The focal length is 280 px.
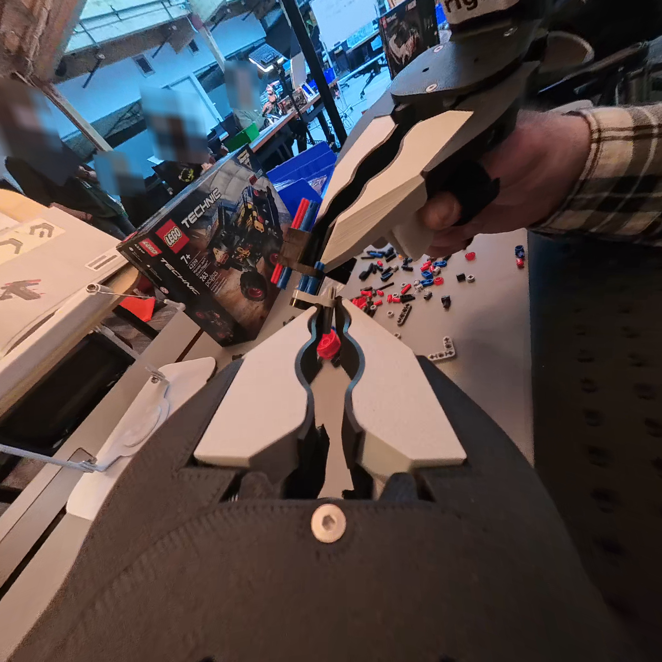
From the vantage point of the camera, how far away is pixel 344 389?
0.929 feet

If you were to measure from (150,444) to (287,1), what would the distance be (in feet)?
5.45

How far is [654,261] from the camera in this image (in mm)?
202

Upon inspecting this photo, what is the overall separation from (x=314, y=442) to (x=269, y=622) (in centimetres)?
21.8

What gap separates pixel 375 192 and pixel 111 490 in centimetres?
14.2

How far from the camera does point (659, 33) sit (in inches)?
45.03

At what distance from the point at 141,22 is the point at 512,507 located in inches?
309.47

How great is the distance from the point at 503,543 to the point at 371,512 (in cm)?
2.2

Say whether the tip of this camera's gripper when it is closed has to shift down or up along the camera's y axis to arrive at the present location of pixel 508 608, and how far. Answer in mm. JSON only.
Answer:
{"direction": "down", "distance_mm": 56}

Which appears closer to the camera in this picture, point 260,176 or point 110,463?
point 110,463

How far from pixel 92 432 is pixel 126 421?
10.0 centimetres

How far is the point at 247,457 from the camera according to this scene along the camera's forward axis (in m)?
0.06

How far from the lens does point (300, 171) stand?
26.69 inches

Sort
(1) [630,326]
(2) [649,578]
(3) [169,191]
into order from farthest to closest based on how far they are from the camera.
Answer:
1. (3) [169,191]
2. (1) [630,326]
3. (2) [649,578]

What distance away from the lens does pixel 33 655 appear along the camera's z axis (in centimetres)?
3.9

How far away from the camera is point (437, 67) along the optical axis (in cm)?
15.4

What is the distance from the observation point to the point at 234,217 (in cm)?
40.7

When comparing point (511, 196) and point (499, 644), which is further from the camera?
point (511, 196)

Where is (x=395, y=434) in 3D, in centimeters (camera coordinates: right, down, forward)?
(1.6, 2.6, 6.9)

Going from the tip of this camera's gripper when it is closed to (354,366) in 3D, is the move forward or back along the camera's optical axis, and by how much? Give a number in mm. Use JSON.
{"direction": "back", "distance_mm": 54}

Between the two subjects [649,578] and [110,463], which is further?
[110,463]

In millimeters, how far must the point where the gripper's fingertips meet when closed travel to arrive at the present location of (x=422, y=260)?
249

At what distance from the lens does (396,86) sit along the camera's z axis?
16.7cm

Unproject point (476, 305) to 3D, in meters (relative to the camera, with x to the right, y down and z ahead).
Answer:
(0.144, -0.025, 0.274)

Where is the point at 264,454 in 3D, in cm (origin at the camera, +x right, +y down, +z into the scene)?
(-1.5, 2.9, 6.4)

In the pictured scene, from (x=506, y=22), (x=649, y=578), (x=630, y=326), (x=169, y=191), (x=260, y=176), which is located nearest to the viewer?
(x=649, y=578)

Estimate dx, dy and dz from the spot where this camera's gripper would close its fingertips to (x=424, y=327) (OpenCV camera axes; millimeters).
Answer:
(97, 12, 135)
